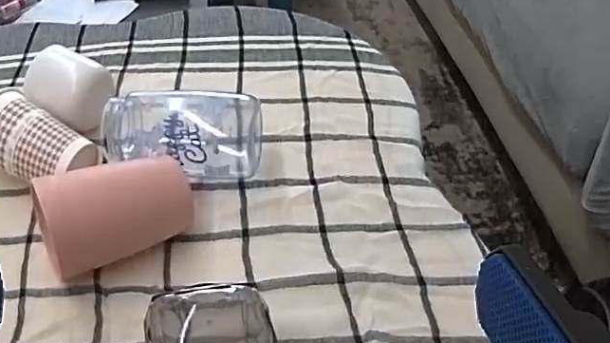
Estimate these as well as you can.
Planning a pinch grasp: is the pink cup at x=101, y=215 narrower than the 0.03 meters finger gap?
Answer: No
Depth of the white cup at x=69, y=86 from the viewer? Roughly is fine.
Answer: 49 centimeters
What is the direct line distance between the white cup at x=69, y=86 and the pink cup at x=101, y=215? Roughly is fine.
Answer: 16 centimeters
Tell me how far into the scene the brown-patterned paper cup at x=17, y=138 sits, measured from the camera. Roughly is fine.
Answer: 43 centimeters
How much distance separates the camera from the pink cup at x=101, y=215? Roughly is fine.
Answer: 37 centimeters
